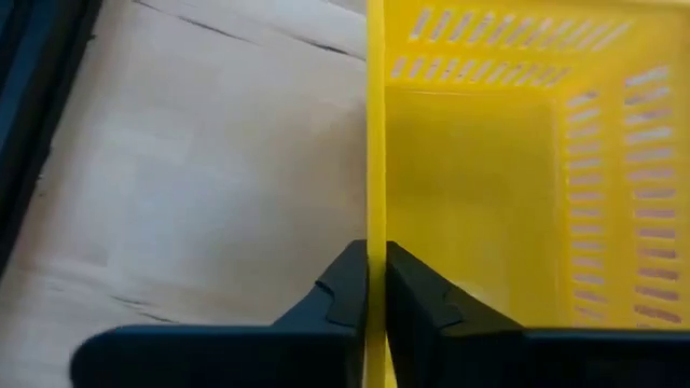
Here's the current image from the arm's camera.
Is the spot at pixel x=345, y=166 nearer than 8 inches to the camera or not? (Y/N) Y
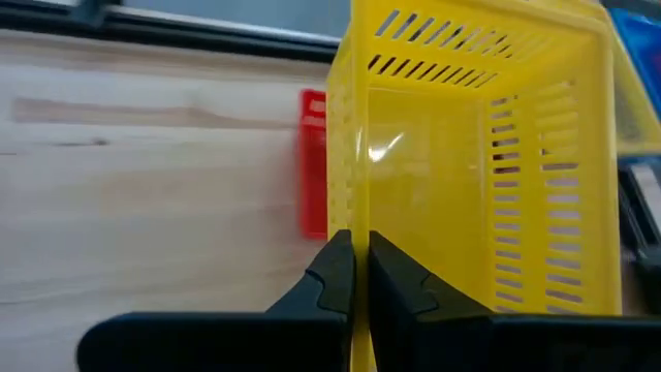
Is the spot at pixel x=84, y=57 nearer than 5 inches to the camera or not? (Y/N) N
